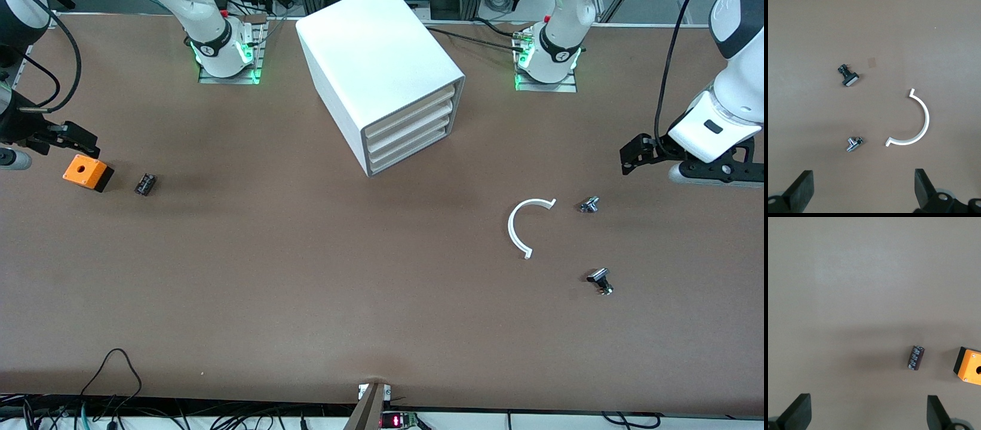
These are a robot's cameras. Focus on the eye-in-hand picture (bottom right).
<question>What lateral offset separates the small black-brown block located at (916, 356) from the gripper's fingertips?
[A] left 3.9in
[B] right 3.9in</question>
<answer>[B]</answer>
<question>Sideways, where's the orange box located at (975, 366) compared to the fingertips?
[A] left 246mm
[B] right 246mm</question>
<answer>[B]</answer>
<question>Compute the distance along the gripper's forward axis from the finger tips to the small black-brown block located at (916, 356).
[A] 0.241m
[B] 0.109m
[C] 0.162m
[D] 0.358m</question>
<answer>[D]</answer>
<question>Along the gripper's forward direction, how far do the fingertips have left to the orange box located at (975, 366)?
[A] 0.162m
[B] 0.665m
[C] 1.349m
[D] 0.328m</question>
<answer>[D]</answer>
